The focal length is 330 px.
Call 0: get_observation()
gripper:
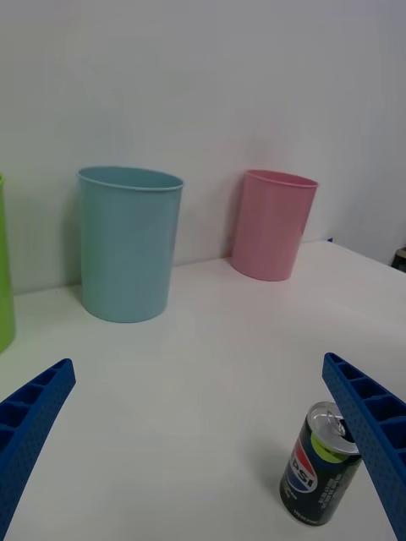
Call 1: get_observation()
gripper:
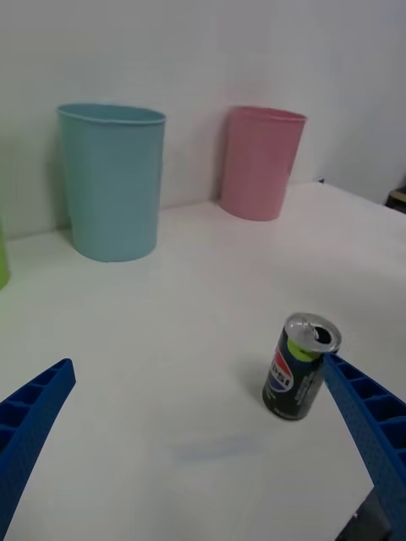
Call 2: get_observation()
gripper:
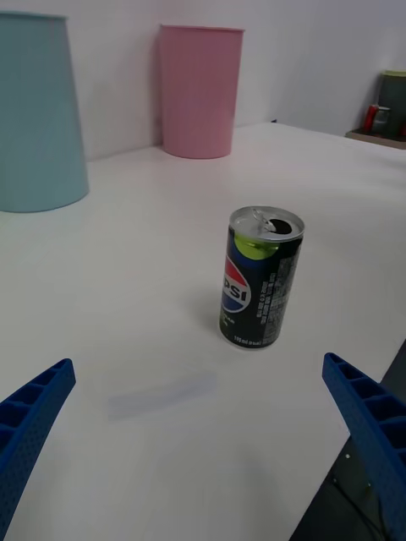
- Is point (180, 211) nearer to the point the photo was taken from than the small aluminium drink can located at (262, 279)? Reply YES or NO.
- NO
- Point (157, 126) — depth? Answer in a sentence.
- Point (157, 126) lies at roughly 29.0in from the camera.
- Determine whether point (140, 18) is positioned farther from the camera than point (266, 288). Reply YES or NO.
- YES
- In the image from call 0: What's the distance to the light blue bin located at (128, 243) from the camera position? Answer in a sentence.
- The light blue bin located at (128, 243) sits 19.2in from the camera.
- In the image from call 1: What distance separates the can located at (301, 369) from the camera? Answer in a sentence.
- The scene depth at the can located at (301, 369) is 11.9in.
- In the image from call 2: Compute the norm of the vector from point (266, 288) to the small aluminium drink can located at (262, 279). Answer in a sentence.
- The distance separating point (266, 288) and the small aluminium drink can located at (262, 279) is roughly 0.3in.
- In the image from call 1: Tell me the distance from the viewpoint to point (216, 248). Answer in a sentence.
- The scene depth at point (216, 248) is 25.4in.
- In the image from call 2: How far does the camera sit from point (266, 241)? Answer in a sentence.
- Seen from the camera, point (266, 241) lies at a depth of 8.4in.
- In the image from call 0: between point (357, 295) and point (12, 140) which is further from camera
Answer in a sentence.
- Of the two, point (357, 295) and point (12, 140), the farther is point (357, 295).
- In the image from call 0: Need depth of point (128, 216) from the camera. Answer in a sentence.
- The distance from the camera to point (128, 216) comes out to 18.4in.
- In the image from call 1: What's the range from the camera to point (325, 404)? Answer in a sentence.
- The scene depth at point (325, 404) is 14.3in.
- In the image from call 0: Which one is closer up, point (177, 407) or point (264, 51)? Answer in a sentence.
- Between point (177, 407) and point (264, 51), the one more in the foreground is point (177, 407).
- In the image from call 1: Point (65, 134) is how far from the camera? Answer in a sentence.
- The depth of point (65, 134) is 18.3in.
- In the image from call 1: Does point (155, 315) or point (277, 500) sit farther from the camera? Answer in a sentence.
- Between point (155, 315) and point (277, 500), the one lying at greater depth is point (155, 315).
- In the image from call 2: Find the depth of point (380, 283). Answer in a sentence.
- Seen from the camera, point (380, 283) lies at a depth of 13.9in.
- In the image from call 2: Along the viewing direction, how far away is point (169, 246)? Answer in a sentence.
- The distance from the camera to point (169, 246) is 15.9in.
